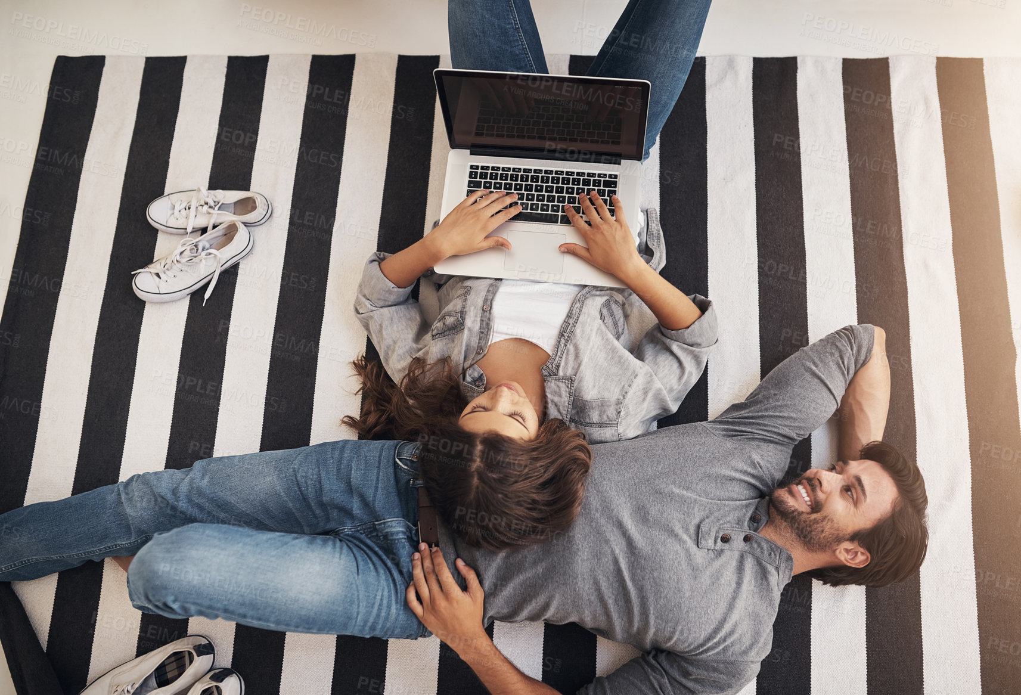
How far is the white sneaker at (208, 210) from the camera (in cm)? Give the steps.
Opposite edges: (146, 215), (269, 202)
Physical size parallel to the image plane ≈ 33.5 cm
Apparent size = sqrt((269 - 146)^2 + (215 - 202)^2) = 124 px
Focal length ≈ 610 px
Depth = focal length * physical size / apparent size = 610 * 33.5 / 124 = 164.8 cm
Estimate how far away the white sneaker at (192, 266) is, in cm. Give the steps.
Opposite edges: (140, 298), (248, 228)
Physical size parallel to the image plane ≈ 33.9 cm
Apparent size = sqrt((248 - 140)^2 + (298 - 228)^2) = 129 px
Depth = focal length * physical size / apparent size = 610 * 33.9 / 129 = 160.3 cm
